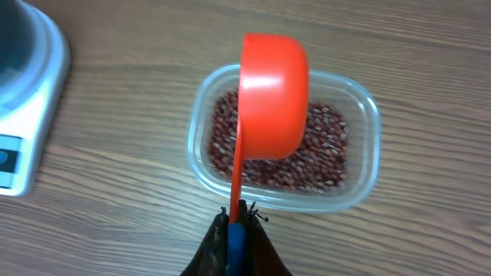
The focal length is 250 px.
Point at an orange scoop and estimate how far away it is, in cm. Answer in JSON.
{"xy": [273, 79], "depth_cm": 9.9}
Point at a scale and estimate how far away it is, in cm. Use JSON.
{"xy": [34, 50], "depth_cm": 26.5}
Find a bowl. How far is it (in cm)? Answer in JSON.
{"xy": [334, 89], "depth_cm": 22.3}
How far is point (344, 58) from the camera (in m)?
0.30
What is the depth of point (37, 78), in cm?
27.1
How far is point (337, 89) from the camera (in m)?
0.22
